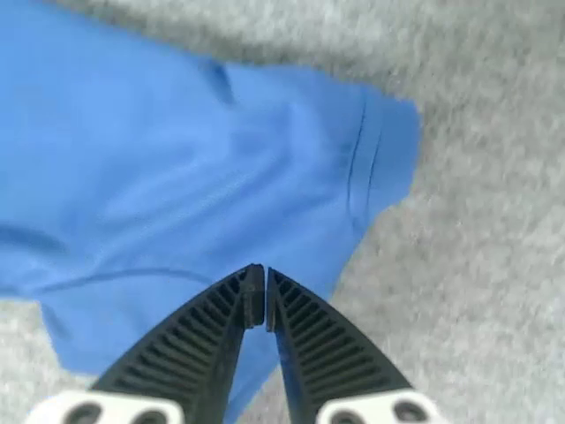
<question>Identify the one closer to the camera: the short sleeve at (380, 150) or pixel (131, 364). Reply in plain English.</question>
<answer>Looks like pixel (131, 364).</answer>
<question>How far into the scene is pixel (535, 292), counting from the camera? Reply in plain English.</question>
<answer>Roughly 223 millimeters.</answer>
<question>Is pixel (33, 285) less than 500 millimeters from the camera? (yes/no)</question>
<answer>yes</answer>
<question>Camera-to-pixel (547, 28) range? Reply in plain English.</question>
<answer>168 millimeters or so.</answer>
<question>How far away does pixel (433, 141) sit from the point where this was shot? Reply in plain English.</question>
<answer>That's 188 millimeters.</answer>
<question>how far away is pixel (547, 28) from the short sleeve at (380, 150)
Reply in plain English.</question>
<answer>Around 85 millimeters, point to point.</answer>
